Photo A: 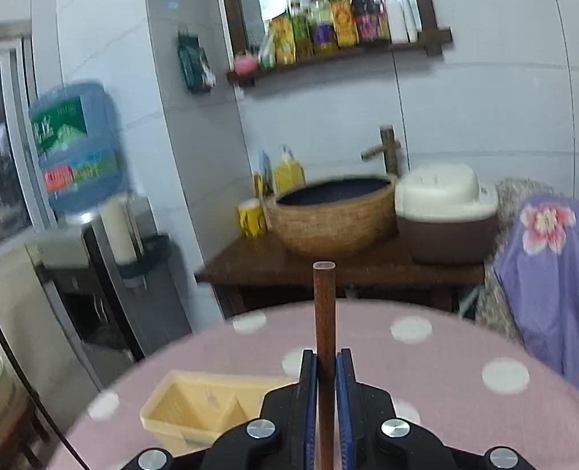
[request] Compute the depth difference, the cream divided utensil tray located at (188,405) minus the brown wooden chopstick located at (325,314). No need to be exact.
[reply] 0.22 meters
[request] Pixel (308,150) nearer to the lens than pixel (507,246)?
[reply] Nope
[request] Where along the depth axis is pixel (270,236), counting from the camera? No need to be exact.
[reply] 1.17 meters
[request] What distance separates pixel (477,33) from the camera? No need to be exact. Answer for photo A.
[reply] 0.86 meters
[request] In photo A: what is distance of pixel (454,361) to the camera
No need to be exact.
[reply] 0.45 meters
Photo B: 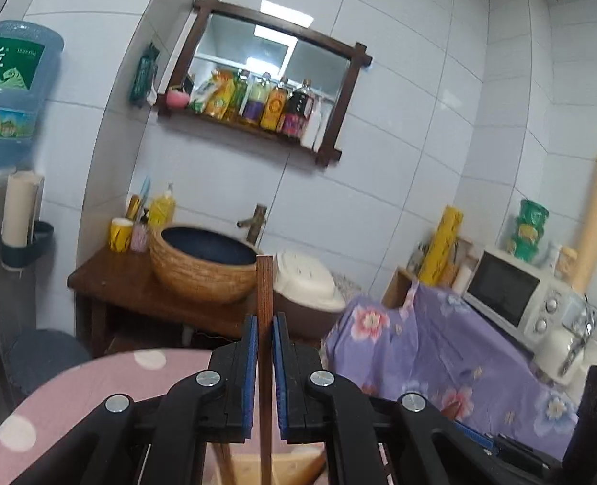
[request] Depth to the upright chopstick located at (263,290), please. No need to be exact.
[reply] 0.12 meters
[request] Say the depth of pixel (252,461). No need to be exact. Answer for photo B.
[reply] 0.25 meters
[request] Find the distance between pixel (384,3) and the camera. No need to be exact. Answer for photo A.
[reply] 0.87 meters
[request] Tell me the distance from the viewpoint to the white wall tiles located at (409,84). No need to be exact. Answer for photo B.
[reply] 1.16 meters
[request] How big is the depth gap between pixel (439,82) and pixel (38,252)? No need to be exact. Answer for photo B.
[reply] 0.65 meters
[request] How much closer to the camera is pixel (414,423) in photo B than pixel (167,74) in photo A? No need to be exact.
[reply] 0.87 meters
